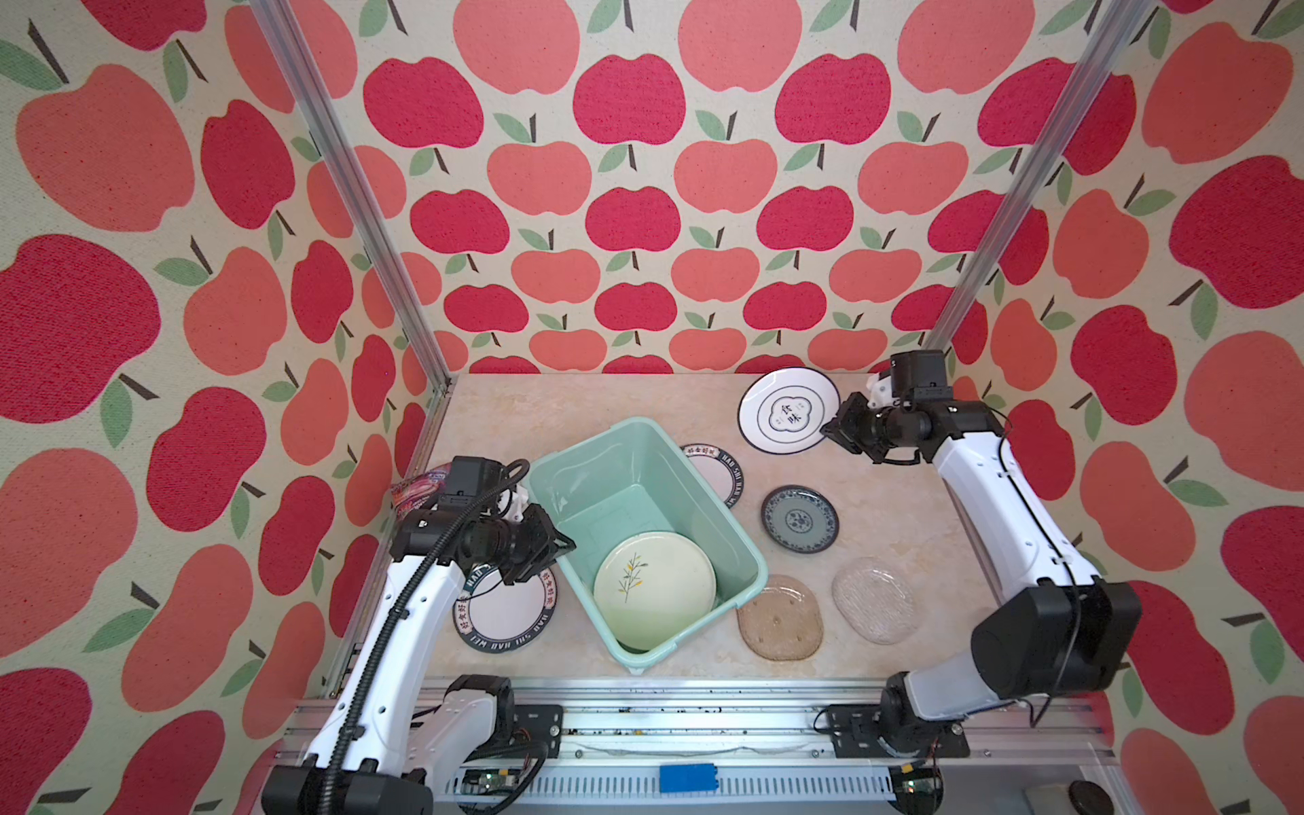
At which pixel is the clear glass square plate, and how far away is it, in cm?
(877, 596), 88.9 cm
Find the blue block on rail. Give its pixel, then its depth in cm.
(674, 777), 70.8 cm
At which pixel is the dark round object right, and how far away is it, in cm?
(1088, 798), 61.8 cm
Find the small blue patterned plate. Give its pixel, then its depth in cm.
(803, 519), 98.4 cm
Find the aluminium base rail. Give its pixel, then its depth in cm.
(610, 750), 73.9 cm
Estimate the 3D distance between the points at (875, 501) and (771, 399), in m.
0.34
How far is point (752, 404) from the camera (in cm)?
92.4
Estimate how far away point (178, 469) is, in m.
0.57
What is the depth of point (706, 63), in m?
0.79
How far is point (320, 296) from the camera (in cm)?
81.1
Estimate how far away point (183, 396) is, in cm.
57.9
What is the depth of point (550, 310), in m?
1.13
